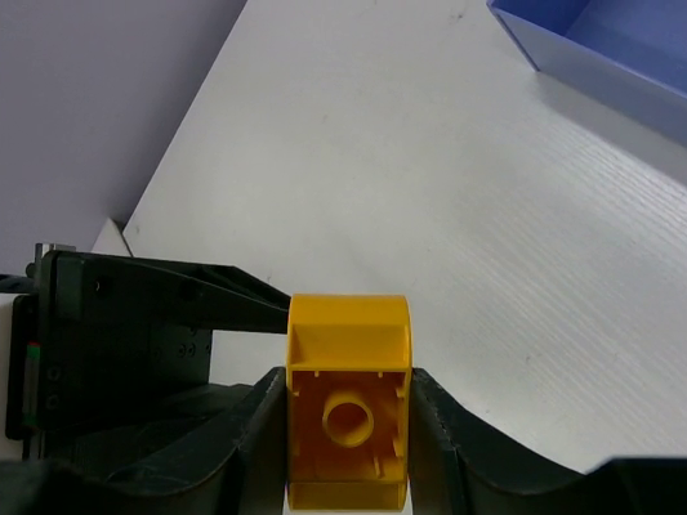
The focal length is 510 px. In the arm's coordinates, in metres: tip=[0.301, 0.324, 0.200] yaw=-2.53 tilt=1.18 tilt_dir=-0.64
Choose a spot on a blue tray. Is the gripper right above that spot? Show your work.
Blue tray: pixel (674, 63)
Spot straight below the gripper: (347, 377)
Gap right in the image ≈ 0.084 m
Gap up in the image ≈ 0.181 m
Image right, in the arm's axes = (cos(yaw), sin(yaw)) = (cos(-2.53), sin(-2.53)) = (-0.819, -0.574)
Image up, in the arm's axes = (-sin(yaw), cos(yaw)) = (0.574, -0.819)
Move = gap right · image right + gap up · image up = 0.084 · (-0.819, -0.574) + 0.181 · (0.574, -0.819) = (0.035, -0.196) m
Goal = tip + move = (0.301, 0.324) + (0.035, -0.196) = (0.336, 0.128) m
Length of the move = √(0.035² + (-0.196)²) = 0.199 m
Lined up (within 0.02 m)? 0.199 ≥ 0.02, so no
